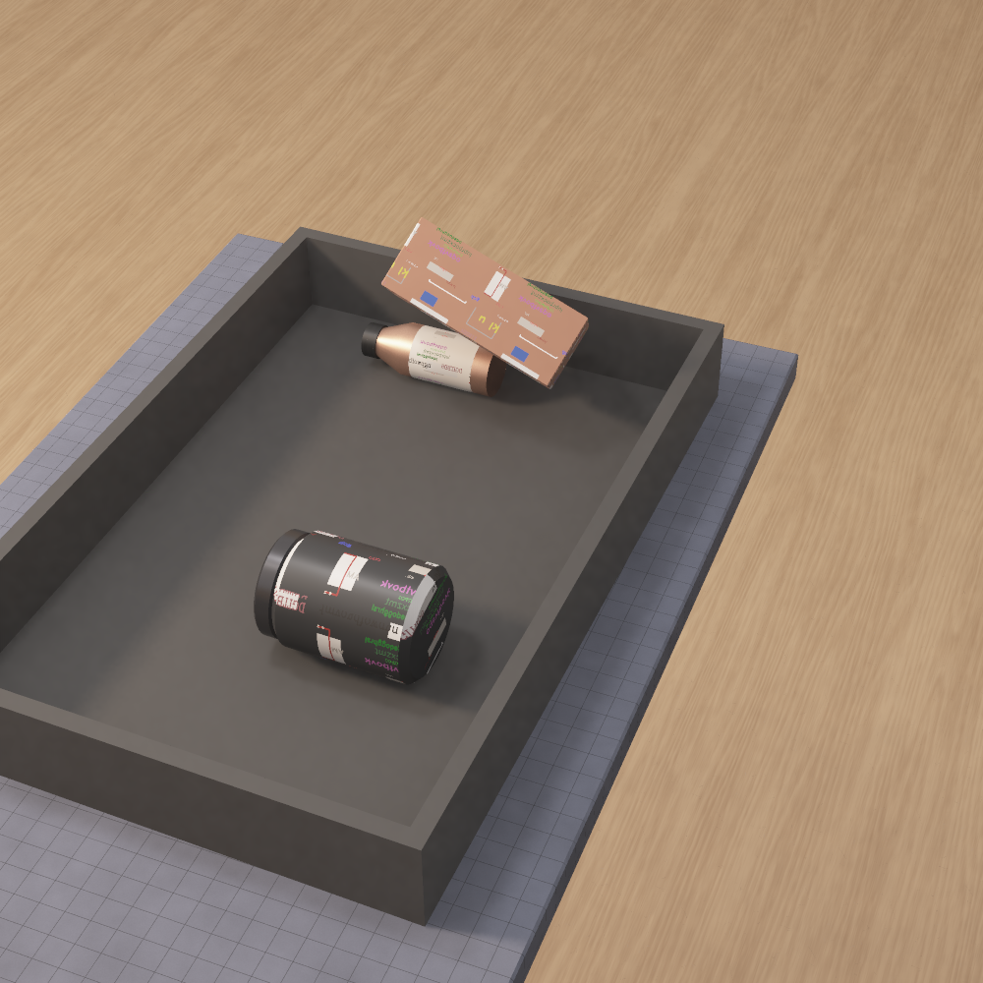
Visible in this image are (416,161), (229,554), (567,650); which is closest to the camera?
(567,650)

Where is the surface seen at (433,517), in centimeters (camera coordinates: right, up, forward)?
(-4.6, -2.1, 142.6)

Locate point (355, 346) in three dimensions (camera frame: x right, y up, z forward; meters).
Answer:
(-0.122, 0.129, 1.605)

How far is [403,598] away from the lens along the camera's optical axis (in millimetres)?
1234

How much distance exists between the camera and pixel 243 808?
1131mm

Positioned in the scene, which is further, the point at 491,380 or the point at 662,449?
the point at 491,380

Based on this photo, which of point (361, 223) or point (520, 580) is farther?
point (361, 223)

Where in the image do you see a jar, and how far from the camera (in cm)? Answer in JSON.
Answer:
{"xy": [354, 604], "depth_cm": 124.1}

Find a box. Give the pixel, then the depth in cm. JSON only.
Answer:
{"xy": [486, 303], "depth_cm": 142.4}

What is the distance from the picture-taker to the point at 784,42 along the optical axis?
4.074 meters

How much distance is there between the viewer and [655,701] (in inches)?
99.11

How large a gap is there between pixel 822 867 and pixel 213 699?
4.057 ft

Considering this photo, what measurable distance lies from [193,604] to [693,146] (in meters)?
2.573

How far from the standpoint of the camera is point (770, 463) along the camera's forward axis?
9.577 ft

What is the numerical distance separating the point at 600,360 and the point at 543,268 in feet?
6.001

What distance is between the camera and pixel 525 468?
1472 millimetres

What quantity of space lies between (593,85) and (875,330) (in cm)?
104.5

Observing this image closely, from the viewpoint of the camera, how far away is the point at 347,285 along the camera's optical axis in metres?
1.626

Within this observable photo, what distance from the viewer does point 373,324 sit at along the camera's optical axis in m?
1.565
